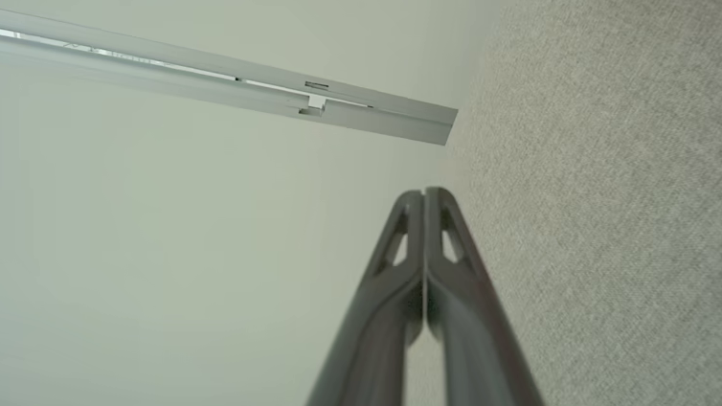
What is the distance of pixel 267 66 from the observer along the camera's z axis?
71.1cm

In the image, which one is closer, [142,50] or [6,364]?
[142,50]

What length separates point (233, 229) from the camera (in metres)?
0.909

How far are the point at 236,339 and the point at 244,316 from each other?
8.0 cm

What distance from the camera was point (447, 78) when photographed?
72.1 centimetres

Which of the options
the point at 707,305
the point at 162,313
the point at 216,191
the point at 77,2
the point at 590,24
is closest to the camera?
the point at 707,305

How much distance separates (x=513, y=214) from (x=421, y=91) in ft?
1.633

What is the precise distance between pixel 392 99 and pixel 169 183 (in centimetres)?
40.9

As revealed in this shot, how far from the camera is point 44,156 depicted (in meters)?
0.803

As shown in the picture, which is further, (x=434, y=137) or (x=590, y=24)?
(x=434, y=137)

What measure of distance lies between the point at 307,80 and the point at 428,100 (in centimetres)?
19.2

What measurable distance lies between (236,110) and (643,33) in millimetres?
656

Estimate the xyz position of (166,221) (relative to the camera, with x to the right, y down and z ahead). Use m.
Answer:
(-0.347, 0.033, 0.893)

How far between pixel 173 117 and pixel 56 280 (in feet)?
1.512

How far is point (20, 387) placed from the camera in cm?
119.1

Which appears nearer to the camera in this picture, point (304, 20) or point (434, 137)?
point (304, 20)

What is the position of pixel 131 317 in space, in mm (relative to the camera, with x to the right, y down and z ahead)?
(-472, 237, 1049)

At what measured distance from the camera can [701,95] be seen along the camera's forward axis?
0.153 m

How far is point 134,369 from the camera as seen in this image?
115.7 cm

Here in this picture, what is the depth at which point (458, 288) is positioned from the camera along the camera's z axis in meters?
0.076

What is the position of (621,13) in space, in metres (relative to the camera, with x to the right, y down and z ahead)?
(0.119, -0.086, 0.199)

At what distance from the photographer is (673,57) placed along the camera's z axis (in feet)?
0.547

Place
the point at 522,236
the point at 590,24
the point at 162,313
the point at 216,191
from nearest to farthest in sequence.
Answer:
the point at 590,24, the point at 522,236, the point at 216,191, the point at 162,313
